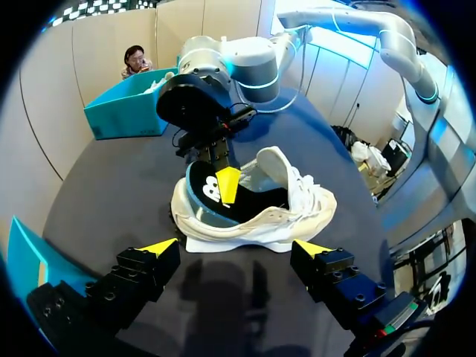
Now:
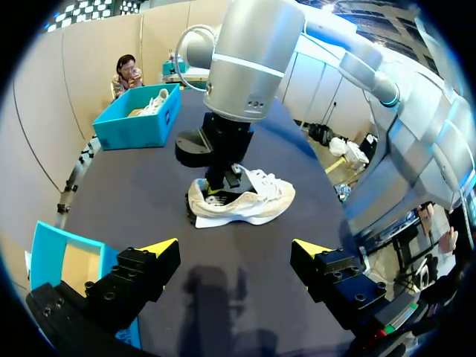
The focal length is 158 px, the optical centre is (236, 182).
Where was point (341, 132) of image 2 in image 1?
[363, 136]
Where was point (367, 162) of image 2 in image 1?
[389, 169]
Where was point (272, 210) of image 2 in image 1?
[305, 233]
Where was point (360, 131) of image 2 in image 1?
[382, 136]
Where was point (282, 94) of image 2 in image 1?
[304, 92]
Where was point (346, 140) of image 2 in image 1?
[369, 145]
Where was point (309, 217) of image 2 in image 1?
[347, 239]
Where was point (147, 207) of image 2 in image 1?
[128, 212]
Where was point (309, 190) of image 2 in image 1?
[347, 200]
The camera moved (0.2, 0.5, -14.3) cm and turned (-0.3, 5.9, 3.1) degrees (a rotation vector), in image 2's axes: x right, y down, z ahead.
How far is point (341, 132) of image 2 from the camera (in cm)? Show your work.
In image 1: (363, 136)
Lens distortion: too large to triangulate
Depth by eye ≈ 228.0 cm
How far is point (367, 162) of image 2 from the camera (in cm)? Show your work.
In image 1: (389, 169)
Lens distortion: too large to triangulate
Depth by eye ≈ 178.6 cm
